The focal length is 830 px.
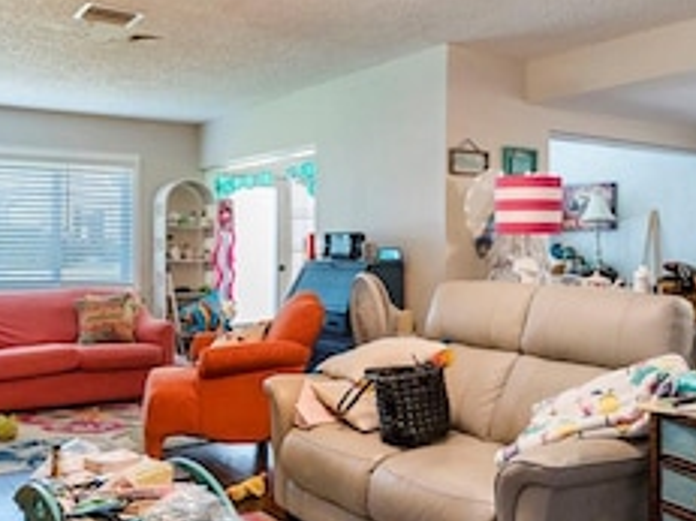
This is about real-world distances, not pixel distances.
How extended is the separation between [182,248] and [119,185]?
837 millimetres

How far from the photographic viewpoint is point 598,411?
2374 millimetres

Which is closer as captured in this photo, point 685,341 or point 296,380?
point 685,341

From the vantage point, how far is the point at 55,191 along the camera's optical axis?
25.2 feet

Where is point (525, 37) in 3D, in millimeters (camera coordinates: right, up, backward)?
(1057, 1315, -4823)

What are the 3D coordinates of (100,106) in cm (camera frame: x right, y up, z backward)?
(-210, 133, -729)

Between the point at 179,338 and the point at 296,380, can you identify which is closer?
the point at 296,380

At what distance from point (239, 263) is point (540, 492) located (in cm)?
597

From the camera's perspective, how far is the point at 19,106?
24.0 ft

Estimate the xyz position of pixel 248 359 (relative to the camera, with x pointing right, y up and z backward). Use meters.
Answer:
(-0.48, -0.49, -4.18)

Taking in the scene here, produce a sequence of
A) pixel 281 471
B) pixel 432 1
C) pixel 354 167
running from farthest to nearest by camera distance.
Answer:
pixel 354 167 > pixel 432 1 > pixel 281 471

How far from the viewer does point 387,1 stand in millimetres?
4160

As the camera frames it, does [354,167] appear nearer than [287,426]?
No

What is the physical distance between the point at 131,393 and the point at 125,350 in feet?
1.07

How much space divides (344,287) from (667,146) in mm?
2979

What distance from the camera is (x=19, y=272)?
756 cm

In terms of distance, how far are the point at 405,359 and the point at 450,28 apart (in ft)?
7.11

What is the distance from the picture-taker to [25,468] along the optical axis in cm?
434

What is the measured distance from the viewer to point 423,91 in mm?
5168

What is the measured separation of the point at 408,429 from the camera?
2939 mm

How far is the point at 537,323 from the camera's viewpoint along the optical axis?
3117 millimetres

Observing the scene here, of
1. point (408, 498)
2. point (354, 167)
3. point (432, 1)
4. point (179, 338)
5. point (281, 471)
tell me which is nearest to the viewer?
point (408, 498)

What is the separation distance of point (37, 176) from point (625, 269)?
5515mm
